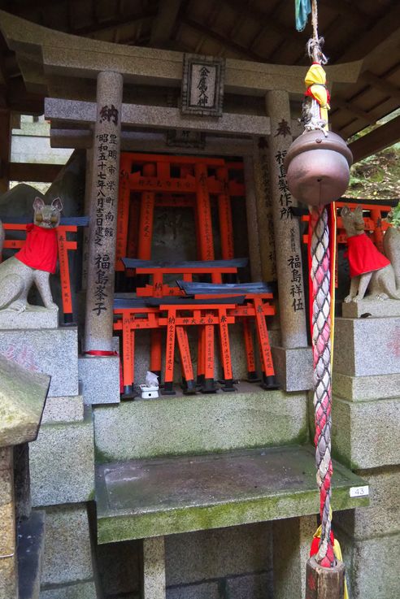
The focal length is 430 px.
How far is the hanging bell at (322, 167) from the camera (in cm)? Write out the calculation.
Edge pixels: (317, 129), (317, 206)
Actual span ≈ 25.5 cm
Span in pixels = 206 − 129 = 77 px
Distance = focal length × actual span / span in pixels = 430 × 25.5 / 77 = 142.4 cm
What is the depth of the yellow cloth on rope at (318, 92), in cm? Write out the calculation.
Edge pixels: (315, 62), (326, 130)
Actual span ≈ 24.3 cm
Span in pixels = √((326 − 315)² + (130 − 62)²) = 69 px
Distance = focal length × actual span / span in pixels = 430 × 24.3 / 69 = 151.4 cm
